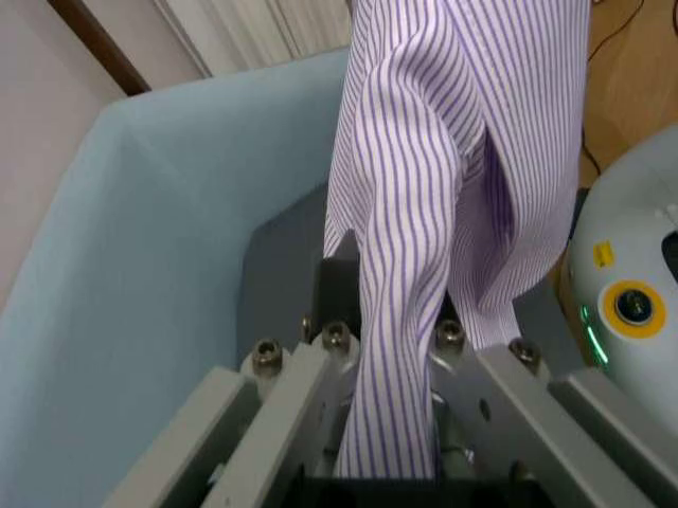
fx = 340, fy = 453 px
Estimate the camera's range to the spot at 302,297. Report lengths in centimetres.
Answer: Roughly 70.5 cm.
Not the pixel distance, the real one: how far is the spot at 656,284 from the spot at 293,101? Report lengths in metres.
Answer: My estimate is 0.703 m.
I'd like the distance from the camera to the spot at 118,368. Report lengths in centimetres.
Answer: 53.4 cm from the camera.
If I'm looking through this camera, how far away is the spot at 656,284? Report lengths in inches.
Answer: Estimated at 22.6 in.
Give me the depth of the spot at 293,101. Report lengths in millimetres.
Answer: It's roughly 703 mm from the lens.
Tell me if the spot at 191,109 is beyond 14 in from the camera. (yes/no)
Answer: Yes
